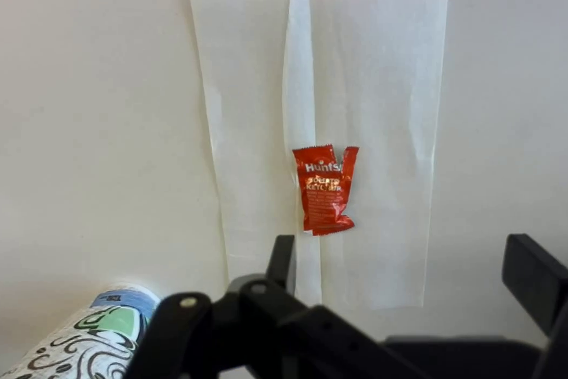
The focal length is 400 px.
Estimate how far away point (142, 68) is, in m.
0.257
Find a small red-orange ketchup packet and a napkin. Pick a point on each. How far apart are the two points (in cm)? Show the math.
Small red-orange ketchup packet: at (325, 189), depth ≈ 28.2 cm
Napkin: at (379, 135), depth ≈ 27.0 cm
Gap across the image ≈ 5.2 cm
Depth gap = 28.2 − 27.0 = 1.2 cm
Distance = √(gap across the image² + depth gap²) = √(5.2² + 1.2²) = 5.3 cm
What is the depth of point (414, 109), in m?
0.262
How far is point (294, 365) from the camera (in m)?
0.096
